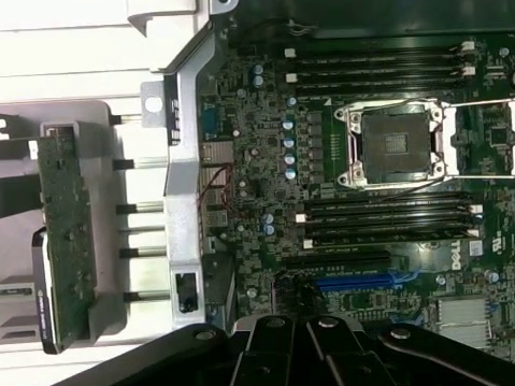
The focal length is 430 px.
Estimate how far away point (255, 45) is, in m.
0.352
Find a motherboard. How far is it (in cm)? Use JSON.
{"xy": [256, 115], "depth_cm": 35.6}
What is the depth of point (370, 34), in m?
0.351
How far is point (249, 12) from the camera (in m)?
0.260
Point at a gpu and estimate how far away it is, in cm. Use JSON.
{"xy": [65, 244], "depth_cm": 31.1}
